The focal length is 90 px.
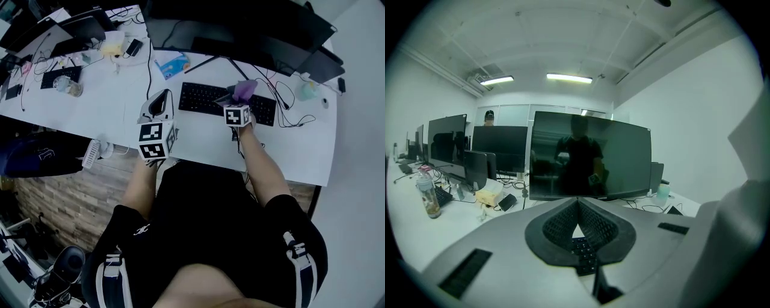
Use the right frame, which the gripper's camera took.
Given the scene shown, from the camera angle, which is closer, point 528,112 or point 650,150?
point 650,150

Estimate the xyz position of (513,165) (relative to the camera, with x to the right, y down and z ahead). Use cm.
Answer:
(-53.7, 10.1, 66.3)

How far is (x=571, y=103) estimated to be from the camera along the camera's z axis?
2932 millimetres

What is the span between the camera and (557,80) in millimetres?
2728

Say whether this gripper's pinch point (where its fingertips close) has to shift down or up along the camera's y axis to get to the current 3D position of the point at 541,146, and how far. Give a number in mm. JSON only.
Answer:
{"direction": "up", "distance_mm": 79}

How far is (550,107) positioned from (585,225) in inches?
132.12

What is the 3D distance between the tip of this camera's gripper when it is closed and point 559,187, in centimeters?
26.4

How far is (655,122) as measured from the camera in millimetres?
1503

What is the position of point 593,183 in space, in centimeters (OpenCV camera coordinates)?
(6.8, 13.1, 37.5)

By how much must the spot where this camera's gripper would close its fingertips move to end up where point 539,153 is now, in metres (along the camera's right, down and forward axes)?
(-0.160, -0.053, 0.230)

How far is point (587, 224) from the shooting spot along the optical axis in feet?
0.278

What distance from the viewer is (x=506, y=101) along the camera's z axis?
2.537m

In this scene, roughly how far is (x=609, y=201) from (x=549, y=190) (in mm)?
394

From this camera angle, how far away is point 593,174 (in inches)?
14.78

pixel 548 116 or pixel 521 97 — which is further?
pixel 521 97

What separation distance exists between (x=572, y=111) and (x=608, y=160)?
9.866 feet

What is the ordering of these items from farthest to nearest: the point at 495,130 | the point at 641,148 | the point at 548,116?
the point at 495,130 > the point at 641,148 > the point at 548,116

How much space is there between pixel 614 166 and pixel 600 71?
3.487m

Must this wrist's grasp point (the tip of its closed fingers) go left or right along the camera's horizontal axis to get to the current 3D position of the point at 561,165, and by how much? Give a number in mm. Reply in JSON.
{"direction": "left", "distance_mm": 73}

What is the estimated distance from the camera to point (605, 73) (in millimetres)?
2659

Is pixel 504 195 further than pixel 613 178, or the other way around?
pixel 504 195

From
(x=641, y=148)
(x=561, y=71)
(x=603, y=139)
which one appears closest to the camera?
(x=603, y=139)

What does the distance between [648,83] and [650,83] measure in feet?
0.322

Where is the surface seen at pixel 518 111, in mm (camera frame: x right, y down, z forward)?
(-2079, -1444, 2682)

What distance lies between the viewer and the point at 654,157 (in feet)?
4.884

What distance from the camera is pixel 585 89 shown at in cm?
292.7

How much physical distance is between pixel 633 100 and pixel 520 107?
361.8cm
